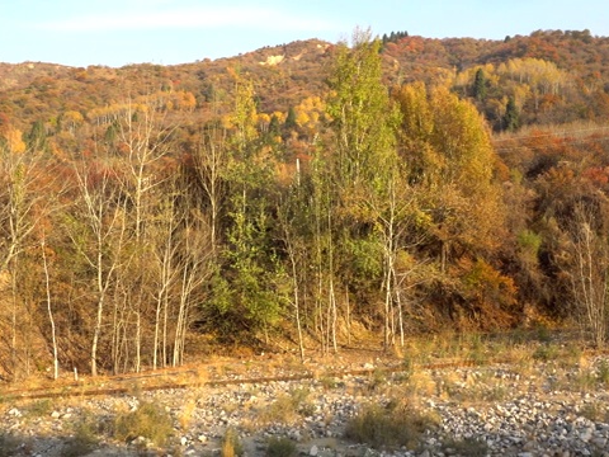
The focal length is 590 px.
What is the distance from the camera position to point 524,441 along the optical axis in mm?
9675

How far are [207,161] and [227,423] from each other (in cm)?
1274

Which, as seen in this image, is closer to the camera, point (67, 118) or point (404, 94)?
point (404, 94)

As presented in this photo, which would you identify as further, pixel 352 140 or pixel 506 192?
pixel 506 192

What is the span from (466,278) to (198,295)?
11502 millimetres

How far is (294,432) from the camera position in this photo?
10.7 metres

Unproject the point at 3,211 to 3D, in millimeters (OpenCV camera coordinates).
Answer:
(-9034, -514, 18005)

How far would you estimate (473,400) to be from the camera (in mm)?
11977

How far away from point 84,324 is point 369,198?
11265mm

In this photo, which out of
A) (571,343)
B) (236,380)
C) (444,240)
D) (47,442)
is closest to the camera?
(47,442)

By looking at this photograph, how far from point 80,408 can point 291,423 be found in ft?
15.3

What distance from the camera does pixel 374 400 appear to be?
1219 cm

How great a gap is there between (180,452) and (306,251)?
37.8 feet

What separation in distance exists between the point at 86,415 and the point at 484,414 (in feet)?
25.2

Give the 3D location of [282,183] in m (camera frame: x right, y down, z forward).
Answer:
(-0.87, -1.76, 23.20)

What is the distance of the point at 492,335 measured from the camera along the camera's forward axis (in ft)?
76.1

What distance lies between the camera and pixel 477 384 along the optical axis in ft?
43.1

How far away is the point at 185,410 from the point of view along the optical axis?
38.8 feet

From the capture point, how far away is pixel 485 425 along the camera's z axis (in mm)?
10320

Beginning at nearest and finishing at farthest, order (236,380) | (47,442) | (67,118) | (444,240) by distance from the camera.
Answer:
1. (47,442)
2. (236,380)
3. (444,240)
4. (67,118)

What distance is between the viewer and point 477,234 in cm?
2482

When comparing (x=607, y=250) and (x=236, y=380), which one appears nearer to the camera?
(x=236, y=380)

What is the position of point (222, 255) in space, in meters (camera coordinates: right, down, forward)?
(-2.93, 0.98, 21.30)
